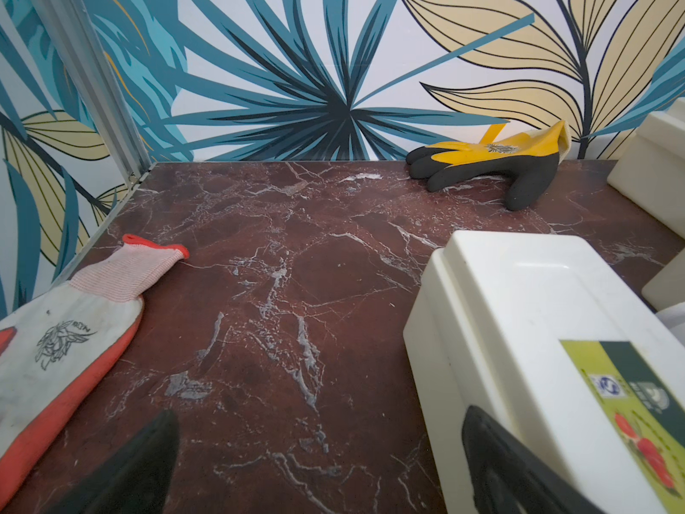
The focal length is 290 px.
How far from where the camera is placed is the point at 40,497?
14.4 cm

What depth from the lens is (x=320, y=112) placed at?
0.393 metres

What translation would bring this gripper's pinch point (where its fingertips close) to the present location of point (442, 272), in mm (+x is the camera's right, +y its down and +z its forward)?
(58, -43, 54)

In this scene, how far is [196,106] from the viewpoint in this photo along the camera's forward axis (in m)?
0.377

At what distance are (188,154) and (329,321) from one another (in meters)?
0.353

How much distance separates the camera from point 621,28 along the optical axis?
0.363 meters

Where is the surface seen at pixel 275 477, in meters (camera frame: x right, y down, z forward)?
(-0.038, 0.116, 0.159)

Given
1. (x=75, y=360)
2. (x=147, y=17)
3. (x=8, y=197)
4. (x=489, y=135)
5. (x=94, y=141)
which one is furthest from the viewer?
(x=489, y=135)

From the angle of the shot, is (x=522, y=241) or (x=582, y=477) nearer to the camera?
(x=582, y=477)

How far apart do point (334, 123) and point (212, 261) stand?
0.254 m

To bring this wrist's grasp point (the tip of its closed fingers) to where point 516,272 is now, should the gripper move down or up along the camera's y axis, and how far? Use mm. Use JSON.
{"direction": "up", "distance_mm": 43}

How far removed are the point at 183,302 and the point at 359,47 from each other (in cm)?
33.5

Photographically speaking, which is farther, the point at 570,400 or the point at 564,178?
the point at 564,178

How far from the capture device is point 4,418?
0.499 ft

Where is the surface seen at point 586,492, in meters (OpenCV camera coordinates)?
(0.068, 0.062, 0.086)

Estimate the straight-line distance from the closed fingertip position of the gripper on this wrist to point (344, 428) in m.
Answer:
0.097

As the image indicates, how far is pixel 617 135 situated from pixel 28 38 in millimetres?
742

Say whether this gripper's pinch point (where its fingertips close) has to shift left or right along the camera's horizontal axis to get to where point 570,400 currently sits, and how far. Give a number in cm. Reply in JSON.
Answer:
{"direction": "right", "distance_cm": 8.4}

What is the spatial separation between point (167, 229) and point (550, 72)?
1.629 feet

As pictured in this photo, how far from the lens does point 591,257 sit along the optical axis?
0.507ft

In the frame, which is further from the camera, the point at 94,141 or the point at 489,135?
the point at 489,135

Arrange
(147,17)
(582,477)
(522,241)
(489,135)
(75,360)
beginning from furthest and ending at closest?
(489,135), (147,17), (75,360), (522,241), (582,477)

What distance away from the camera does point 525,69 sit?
0.382 m

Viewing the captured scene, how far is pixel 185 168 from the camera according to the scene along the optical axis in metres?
0.375

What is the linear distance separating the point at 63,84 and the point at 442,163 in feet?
1.486

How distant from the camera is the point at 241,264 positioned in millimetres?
264

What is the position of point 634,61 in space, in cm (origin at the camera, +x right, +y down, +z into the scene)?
(35.9, -22.7, 38.7)
